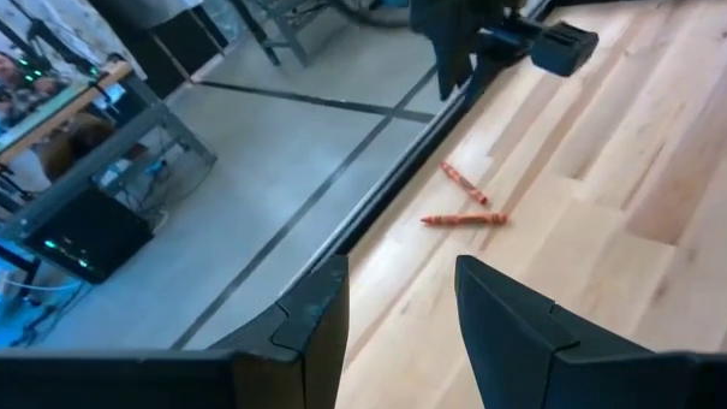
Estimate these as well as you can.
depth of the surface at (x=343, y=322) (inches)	3.5
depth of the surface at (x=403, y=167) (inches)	19.2
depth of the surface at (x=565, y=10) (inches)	23.2
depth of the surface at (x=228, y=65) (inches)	183.9
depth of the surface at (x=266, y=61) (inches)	161.4
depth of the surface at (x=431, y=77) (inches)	95.2
